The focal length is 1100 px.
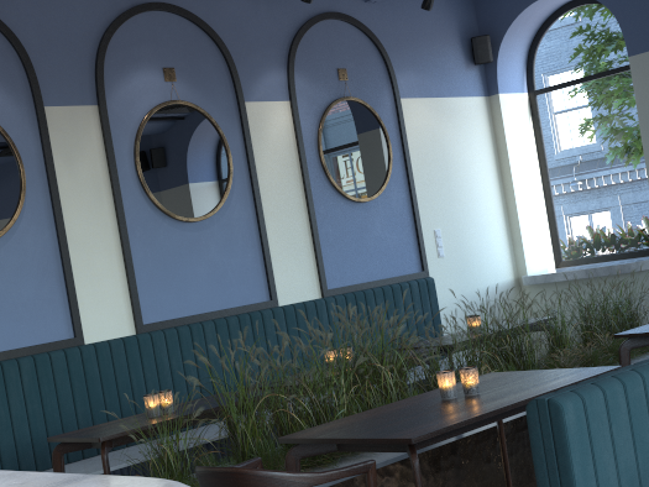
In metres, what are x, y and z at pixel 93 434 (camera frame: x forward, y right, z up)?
(5.37, -1.15, -0.95)

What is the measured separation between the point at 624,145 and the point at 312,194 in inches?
126

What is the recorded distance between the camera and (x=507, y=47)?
10.3 m

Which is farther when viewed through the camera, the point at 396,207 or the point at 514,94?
the point at 514,94

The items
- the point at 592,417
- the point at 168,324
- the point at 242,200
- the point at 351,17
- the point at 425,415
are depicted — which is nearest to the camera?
the point at 592,417

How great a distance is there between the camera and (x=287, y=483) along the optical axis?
359 cm

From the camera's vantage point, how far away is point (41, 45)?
694 centimetres

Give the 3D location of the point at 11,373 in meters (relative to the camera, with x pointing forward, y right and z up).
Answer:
(6.38, -1.86, -0.77)

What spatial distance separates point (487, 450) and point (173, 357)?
2.48 meters

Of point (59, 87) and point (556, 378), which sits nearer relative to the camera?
point (556, 378)

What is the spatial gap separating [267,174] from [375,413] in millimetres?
3876

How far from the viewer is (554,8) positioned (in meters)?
10.3

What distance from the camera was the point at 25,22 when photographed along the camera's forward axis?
6878 millimetres

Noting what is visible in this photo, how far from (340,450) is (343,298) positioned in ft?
13.8

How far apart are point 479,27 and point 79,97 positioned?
4.54 metres

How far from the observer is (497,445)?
18.6 ft

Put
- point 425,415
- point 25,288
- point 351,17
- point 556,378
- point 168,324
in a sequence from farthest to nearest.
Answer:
point 351,17 > point 168,324 > point 25,288 > point 556,378 > point 425,415

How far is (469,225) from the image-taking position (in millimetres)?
9878

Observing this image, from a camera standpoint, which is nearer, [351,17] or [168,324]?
[168,324]

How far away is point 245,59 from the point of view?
26.9 feet

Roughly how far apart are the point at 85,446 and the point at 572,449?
3214 mm

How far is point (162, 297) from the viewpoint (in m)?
7.35

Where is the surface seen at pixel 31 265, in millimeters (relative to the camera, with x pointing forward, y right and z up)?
(6668, -1809, -132)
